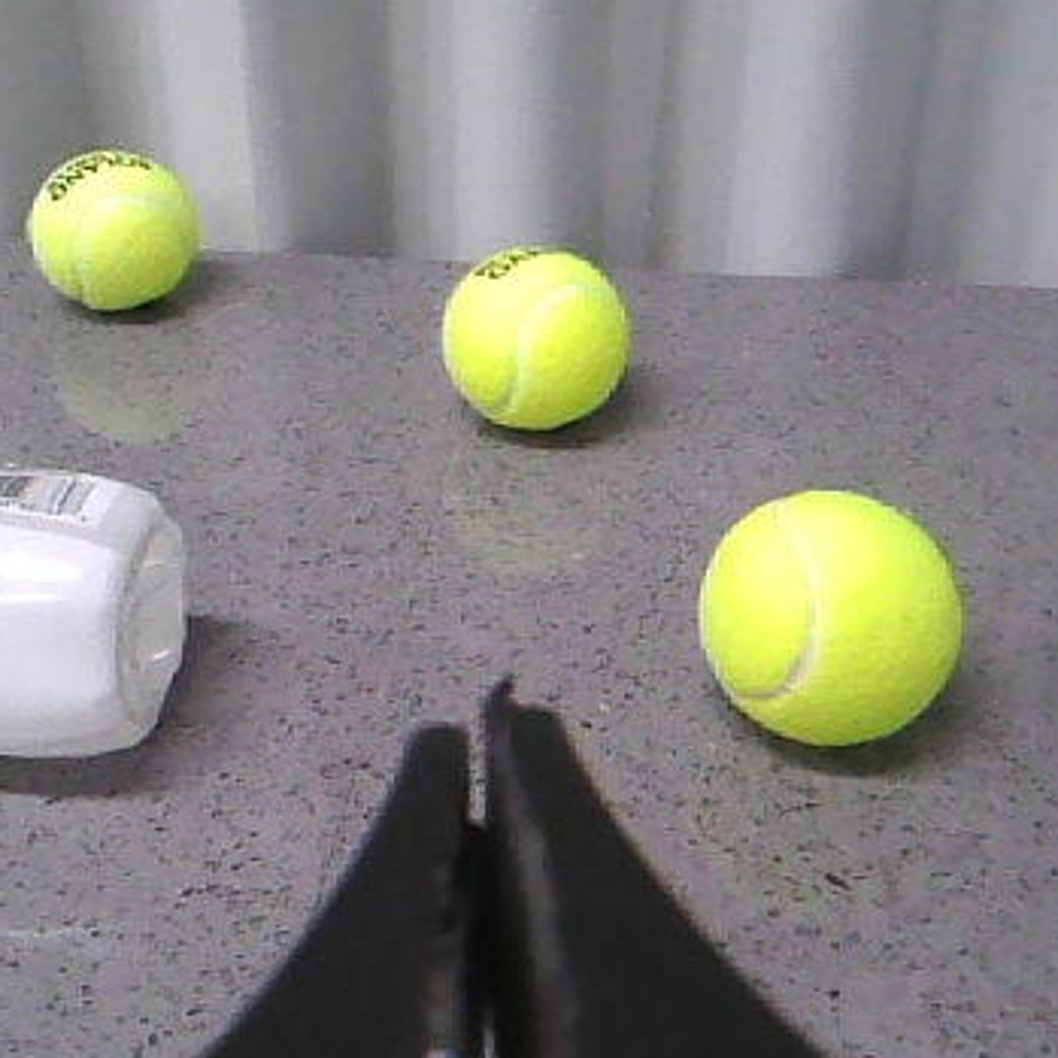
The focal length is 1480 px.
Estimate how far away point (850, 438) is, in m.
0.540
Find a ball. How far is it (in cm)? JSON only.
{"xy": [829, 598], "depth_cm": 36.6}
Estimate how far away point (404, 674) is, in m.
0.422
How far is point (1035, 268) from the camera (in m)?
0.669
